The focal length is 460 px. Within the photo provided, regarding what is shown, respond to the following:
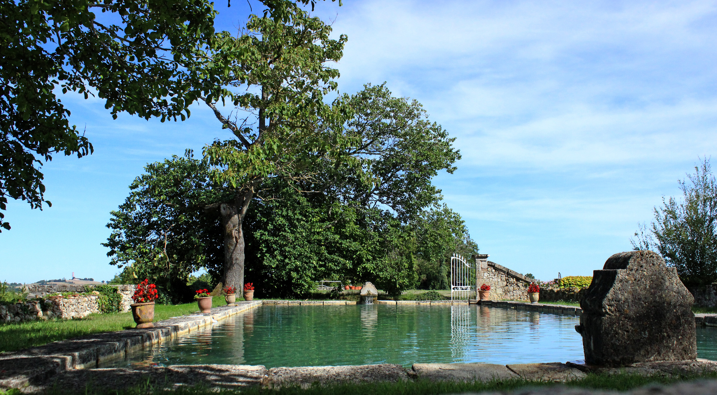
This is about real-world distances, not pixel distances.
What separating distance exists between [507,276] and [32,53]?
1888cm

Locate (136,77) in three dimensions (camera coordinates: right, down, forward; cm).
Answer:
(-357, -193, 739)

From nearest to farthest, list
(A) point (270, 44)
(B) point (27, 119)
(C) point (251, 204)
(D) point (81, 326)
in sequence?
(B) point (27, 119) → (D) point (81, 326) → (A) point (270, 44) → (C) point (251, 204)

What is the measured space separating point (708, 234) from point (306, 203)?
51.2ft

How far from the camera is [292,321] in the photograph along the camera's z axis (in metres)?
11.8

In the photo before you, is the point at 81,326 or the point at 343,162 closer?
the point at 81,326

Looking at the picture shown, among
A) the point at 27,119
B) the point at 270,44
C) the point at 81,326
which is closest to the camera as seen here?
the point at 27,119

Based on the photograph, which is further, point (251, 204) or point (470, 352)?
point (251, 204)

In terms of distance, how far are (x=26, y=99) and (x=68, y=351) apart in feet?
12.2

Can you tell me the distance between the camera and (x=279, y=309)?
1620cm

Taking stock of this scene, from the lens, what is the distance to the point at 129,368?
4.81 meters

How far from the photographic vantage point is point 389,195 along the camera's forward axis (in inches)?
926

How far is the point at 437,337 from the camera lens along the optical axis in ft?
28.6

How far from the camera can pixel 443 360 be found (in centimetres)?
612

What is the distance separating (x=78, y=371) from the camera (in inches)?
183

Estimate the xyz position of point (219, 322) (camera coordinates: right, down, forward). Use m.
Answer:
(-3.37, 3.04, 11.12)

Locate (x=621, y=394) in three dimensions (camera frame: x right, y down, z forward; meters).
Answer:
(0.44, 0.33, 0.77)

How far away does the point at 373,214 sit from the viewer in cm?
2244

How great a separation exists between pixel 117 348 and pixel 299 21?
1360 centimetres

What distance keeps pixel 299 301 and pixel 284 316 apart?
546 centimetres

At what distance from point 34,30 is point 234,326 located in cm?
687

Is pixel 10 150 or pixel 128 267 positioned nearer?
pixel 10 150

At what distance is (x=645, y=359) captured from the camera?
189 inches
